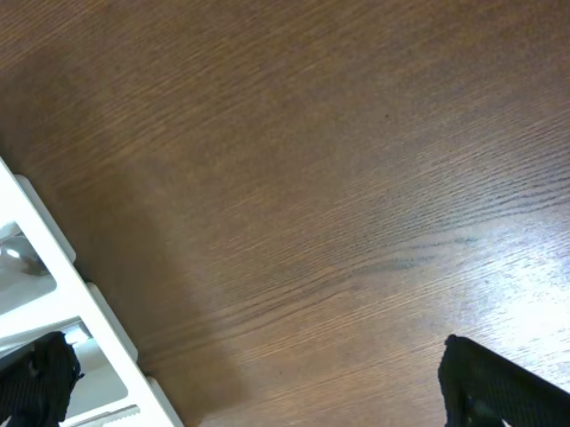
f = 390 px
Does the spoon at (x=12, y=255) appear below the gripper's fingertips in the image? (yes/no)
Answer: No
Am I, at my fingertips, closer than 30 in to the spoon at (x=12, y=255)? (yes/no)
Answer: Yes
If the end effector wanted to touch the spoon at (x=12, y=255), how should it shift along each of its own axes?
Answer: Left: 8.7 in, down: 4.2 in, forward: 8.8 in
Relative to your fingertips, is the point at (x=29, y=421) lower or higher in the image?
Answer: Lower
